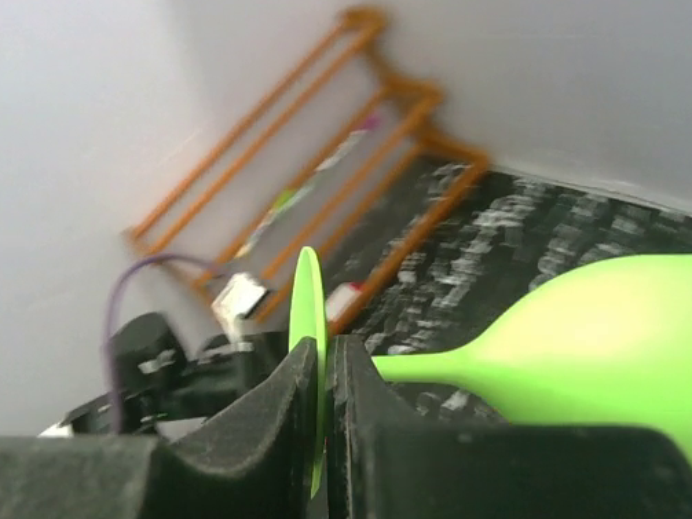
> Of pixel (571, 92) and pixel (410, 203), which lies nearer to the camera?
pixel (571, 92)
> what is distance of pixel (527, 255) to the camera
Around 30.3 inches.
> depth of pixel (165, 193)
I'd estimate 32.4 inches.
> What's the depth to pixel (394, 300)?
33.8 inches or so.
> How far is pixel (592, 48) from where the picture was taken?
Somewhere near 24.2 inches.
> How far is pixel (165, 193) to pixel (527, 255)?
Approximately 21.3 inches.
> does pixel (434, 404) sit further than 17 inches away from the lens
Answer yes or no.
yes
